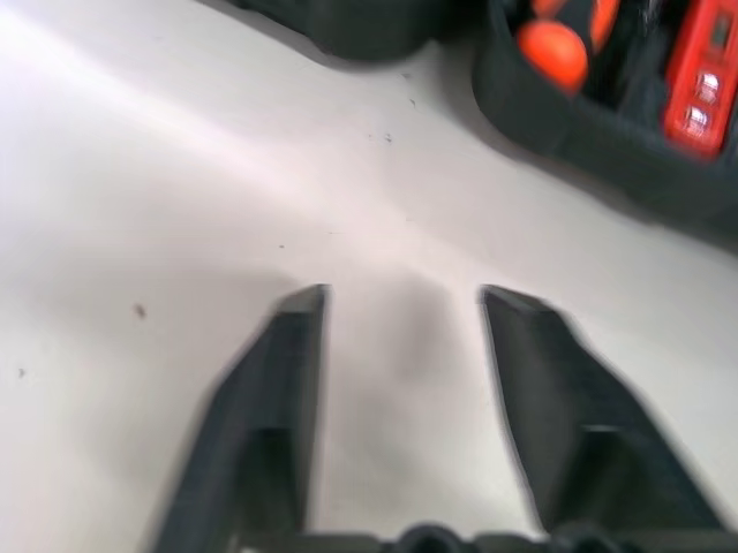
farther from camera (point <579, 67> vs point <569, 368>):
point <579, 67>
range to the case at <600, 128> (metres):
0.12
nearer of point <340, 53> and point <502, 361>:
point <502, 361>
direct distance the case at <600, 128>–point <579, 67> (metres):
0.02
3D distance between point <657, 44> and point <556, 40> (metres):
0.04
point <175, 182> distance to camera (metres):
0.13
estimated depth of point <556, 40> (metres):
0.12
